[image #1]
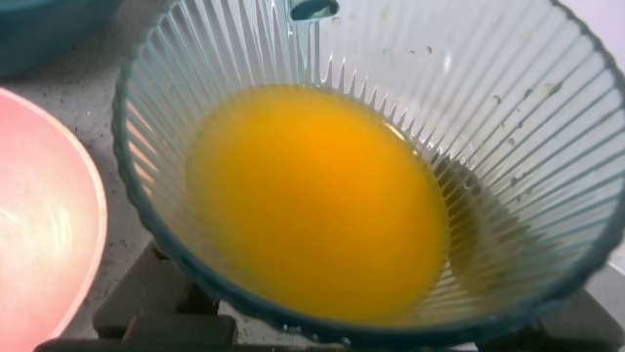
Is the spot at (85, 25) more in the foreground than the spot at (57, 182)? no
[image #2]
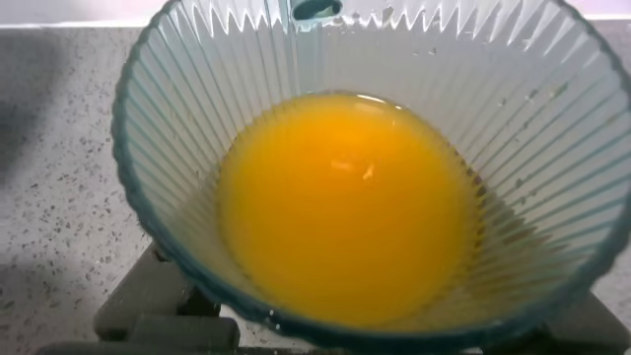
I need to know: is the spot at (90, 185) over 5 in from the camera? yes
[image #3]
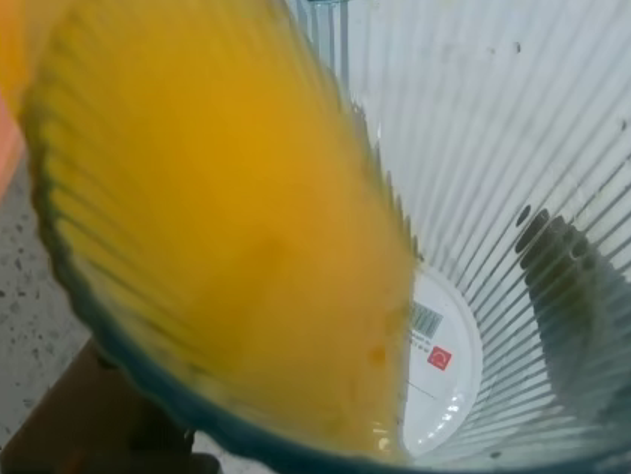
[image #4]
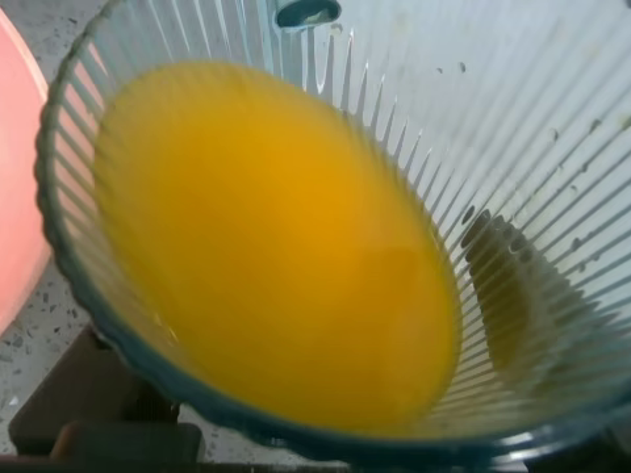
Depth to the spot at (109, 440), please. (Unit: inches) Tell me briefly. It's about 2.4 in away.
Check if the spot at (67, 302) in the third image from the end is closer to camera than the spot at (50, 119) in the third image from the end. yes
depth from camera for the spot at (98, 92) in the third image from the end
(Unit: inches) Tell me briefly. Estimated at 10.0 in.
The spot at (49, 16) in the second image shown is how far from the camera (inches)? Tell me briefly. Roughly 11.5 in.
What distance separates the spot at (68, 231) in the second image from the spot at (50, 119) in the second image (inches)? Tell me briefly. I get 4.1 in.
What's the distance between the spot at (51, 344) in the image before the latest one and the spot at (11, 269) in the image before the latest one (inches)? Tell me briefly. approx 1.2 in
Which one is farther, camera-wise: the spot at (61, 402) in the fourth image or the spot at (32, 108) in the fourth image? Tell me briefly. I'd go with the spot at (32, 108) in the fourth image.
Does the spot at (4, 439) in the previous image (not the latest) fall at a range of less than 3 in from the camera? no
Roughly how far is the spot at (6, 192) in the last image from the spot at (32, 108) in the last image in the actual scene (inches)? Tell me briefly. ~1.0 in
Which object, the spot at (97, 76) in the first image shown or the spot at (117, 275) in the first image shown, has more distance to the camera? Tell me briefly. The spot at (97, 76) in the first image shown is the more distant one.
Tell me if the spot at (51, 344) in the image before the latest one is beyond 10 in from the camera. no
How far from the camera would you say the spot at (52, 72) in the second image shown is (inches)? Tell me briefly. I'd say 10.5 in.
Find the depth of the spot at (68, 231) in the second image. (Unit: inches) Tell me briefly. Approximately 7.5 in.
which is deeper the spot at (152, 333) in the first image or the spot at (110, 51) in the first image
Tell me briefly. the spot at (110, 51) in the first image
